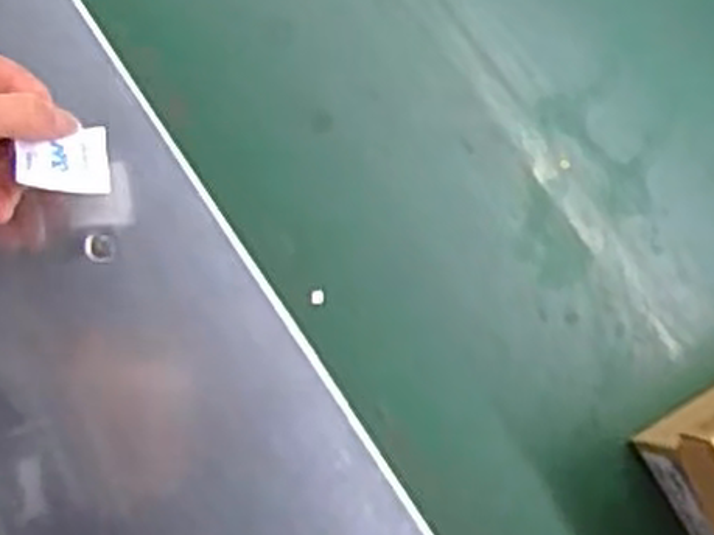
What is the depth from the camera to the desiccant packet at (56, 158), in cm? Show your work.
Edge pixels: (12, 161), (110, 161)
True size across the line of sight ≈ 4.5 cm
Size in pixels = 110 - 12 = 98 px
Focal length ≈ 1140 px
Depth = focal length * true size / size in pixels = 1140 * 4.5 / 98 = 52.3 cm
